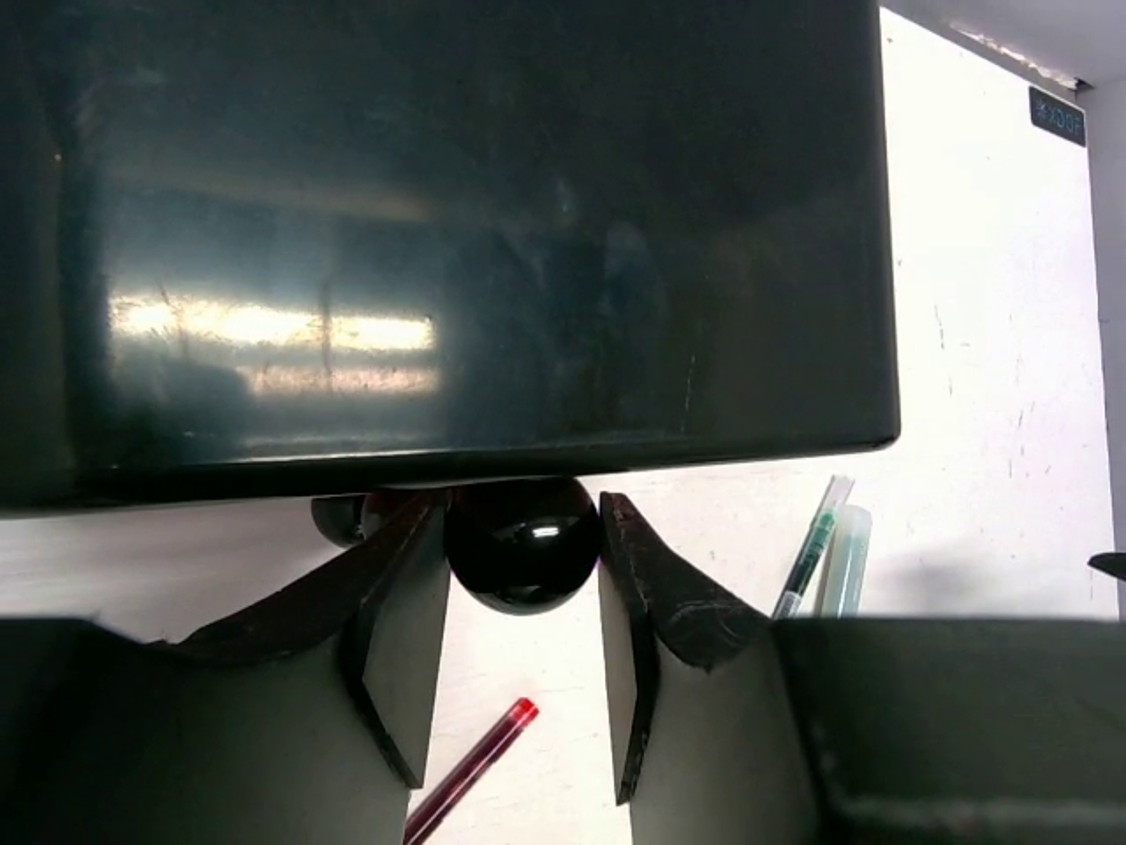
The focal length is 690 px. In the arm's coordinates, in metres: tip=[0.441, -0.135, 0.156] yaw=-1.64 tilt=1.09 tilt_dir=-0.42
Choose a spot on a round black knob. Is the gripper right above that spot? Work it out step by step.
Round black knob: pixel (521, 537)
Going straight down, the gripper lands at: (525, 506)
Gap right in the picture ~ -0.012 m
Gap up in the picture ~ -0.005 m
Picture right, in the arm's axes = (cos(yaw), sin(yaw)) = (cos(-1.64), sin(-1.64)) = (-0.069, -0.998)
Picture up, in the arm's axes = (-sin(yaw), cos(yaw)) = (0.998, -0.069)
Move = gap right * picture right + gap up * picture up = -0.012 * (-0.069, -0.998) + (-0.005) * (0.998, -0.069) = (-0.004, 0.012) m
New position = tip + move = (0.441, -0.135) + (-0.004, 0.012) = (0.437, -0.123) m
Length of the move = sqrt((-0.004)**2 + 0.012**2) = 0.013 m
Lined up (within 0.02 m)? 0.013 < 0.02, so yes
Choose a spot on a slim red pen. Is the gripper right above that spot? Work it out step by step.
Slim red pen: pixel (502, 734)
Going straight down, the gripper lands at: (525, 506)
Gap right in the picture ~ 0.073 m (measured parallel to the ground, though from here the point appears left of the landing spot)
Gap up in the picture ~ -0.100 m
Picture right, in the arm's axes = (cos(yaw), sin(yaw)) = (cos(-1.64), sin(-1.64)) = (-0.069, -0.998)
Picture up, in the arm's axes = (-sin(yaw), cos(yaw)) = (0.998, -0.069)
Move = gap right * picture right + gap up * picture up = 0.073 * (-0.069, -0.998) + (-0.100) * (0.998, -0.069) = (-0.105, -0.066) m
New position = tip + move = (0.441, -0.135) + (-0.105, -0.066) = (0.336, -0.201) m
Length of the move = sqrt((-0.105)**2 + (-0.066)**2) = 0.124 m
Lined up (within 0.02 m)? 0.124 >= 0.02, so no
